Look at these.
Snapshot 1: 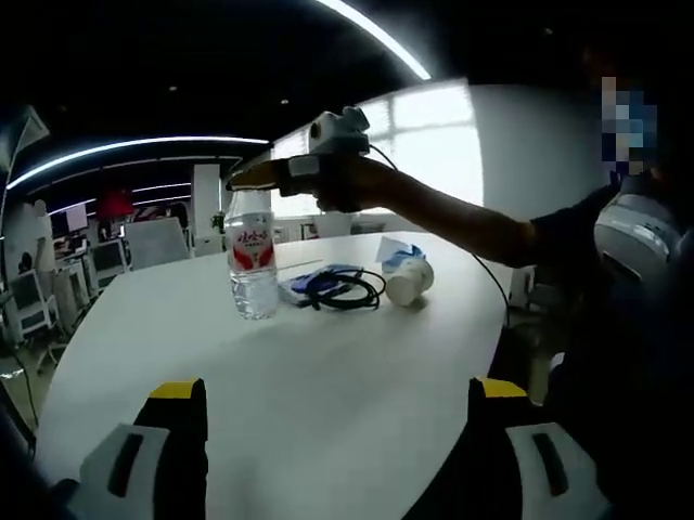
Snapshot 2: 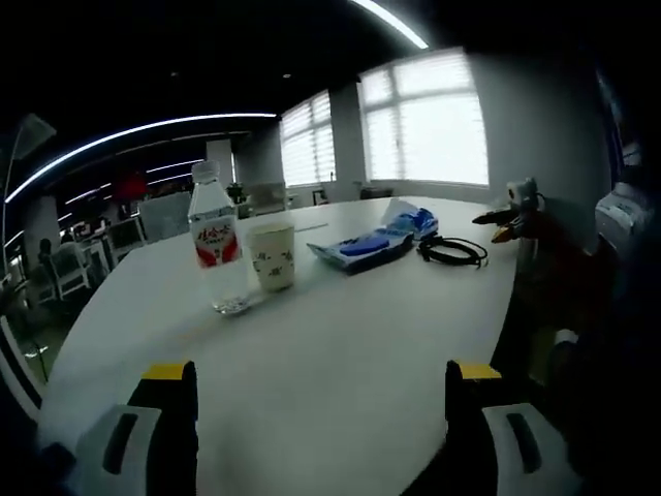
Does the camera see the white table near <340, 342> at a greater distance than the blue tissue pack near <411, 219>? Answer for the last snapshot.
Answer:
No
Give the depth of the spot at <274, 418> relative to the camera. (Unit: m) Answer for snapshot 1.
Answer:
0.15 metres
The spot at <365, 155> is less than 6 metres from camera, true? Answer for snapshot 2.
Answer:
Yes
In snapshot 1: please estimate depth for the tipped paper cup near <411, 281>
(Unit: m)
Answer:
0.35 metres
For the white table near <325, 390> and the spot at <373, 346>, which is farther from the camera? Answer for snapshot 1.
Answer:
The spot at <373, 346>
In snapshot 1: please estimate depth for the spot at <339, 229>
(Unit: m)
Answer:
2.33 metres
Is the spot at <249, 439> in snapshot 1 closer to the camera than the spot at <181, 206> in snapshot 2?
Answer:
Yes
